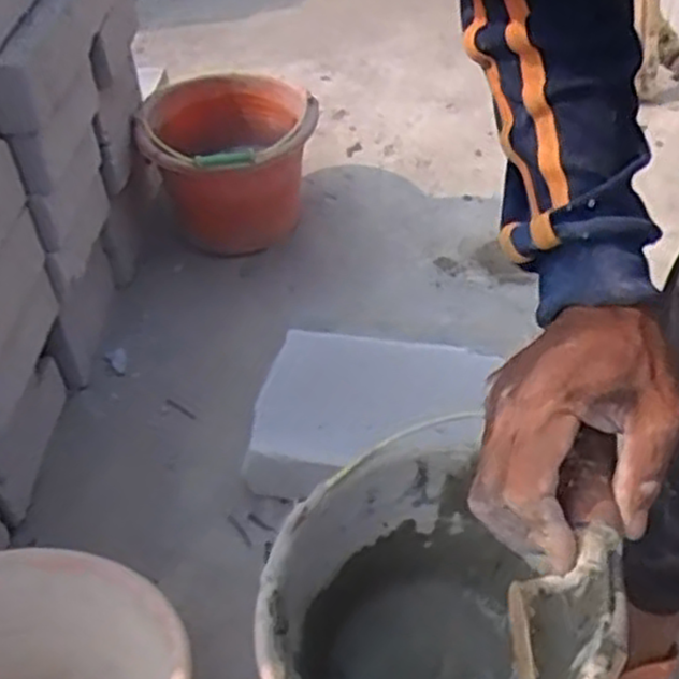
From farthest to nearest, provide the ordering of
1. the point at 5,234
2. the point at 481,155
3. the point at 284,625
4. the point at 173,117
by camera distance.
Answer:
the point at 481,155 > the point at 173,117 > the point at 5,234 > the point at 284,625

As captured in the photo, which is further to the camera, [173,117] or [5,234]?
[173,117]

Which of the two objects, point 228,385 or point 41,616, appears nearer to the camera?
point 41,616

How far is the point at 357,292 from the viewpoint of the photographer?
1252 millimetres

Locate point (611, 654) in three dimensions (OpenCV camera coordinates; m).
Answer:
(0.192, 0.222, 0.589)

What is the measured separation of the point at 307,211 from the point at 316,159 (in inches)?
8.07

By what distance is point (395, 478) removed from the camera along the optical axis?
2.469 feet

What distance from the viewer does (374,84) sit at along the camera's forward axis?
5.780 feet

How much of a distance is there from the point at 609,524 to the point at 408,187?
109.3 centimetres

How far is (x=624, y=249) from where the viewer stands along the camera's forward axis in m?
0.41

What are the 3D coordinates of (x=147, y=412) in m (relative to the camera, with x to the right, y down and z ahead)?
(-0.242, 0.091, 1.073)

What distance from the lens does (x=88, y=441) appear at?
1.04 m

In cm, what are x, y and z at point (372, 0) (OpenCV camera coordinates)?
(8.6, -87.9, 213.4)

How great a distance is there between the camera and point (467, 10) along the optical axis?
1.505 feet

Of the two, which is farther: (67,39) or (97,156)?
(97,156)

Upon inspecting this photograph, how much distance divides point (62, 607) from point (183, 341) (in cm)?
50.4

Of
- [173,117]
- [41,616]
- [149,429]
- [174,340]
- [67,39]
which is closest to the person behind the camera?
[41,616]

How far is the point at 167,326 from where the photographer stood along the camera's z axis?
1.19m

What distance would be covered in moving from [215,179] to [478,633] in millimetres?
764

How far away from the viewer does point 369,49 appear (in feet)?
6.21

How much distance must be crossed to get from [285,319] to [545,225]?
821mm

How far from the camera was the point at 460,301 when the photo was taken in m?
1.22

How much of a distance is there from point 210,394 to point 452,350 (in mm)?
320
